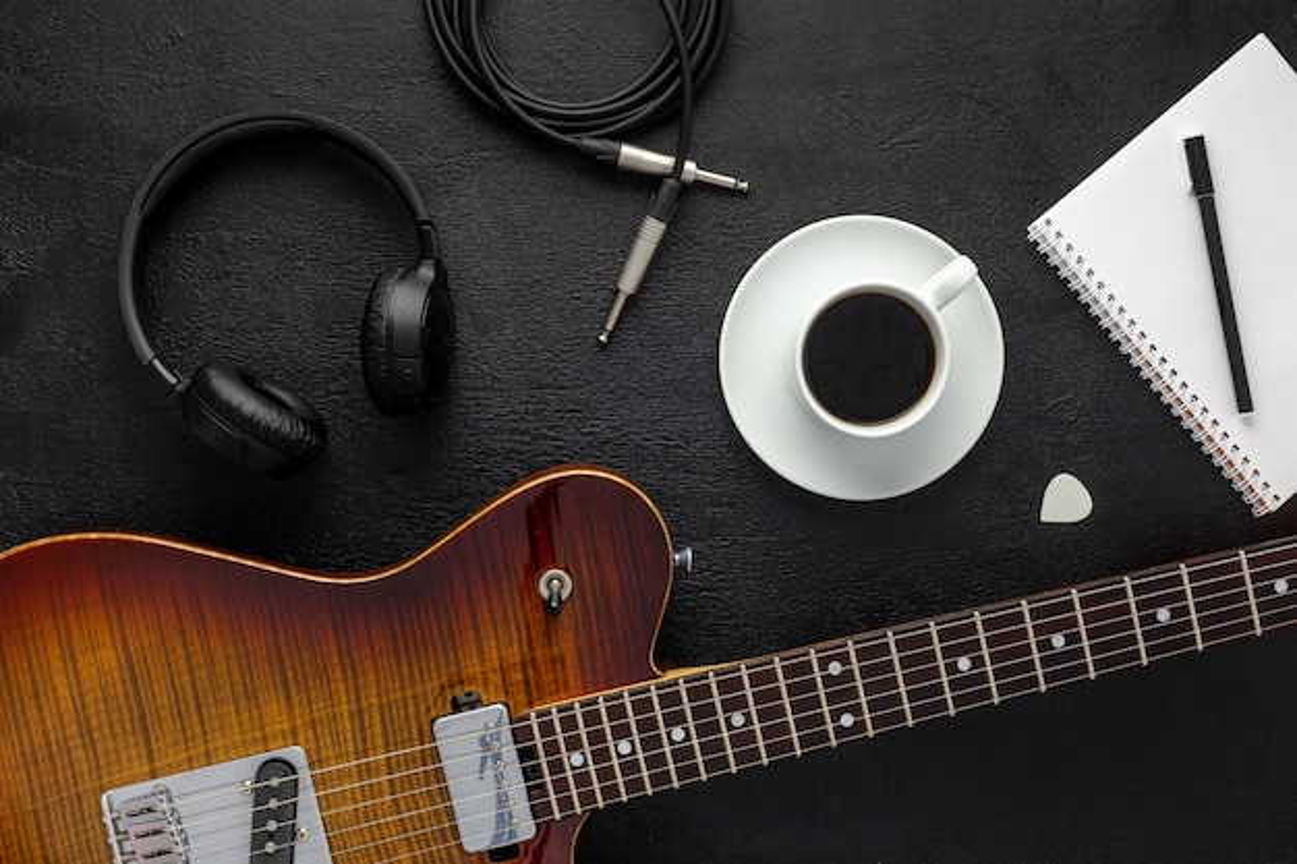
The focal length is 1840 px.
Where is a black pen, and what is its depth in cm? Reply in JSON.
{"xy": [1217, 266], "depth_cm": 96.0}
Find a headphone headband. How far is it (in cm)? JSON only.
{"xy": [202, 154], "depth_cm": 92.6}
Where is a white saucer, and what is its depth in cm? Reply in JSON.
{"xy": [775, 351], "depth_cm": 93.9}
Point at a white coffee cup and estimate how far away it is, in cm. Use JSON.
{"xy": [879, 353], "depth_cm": 91.4}
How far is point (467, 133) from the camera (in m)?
0.96
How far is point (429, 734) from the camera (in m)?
0.88
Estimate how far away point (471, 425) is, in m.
0.96
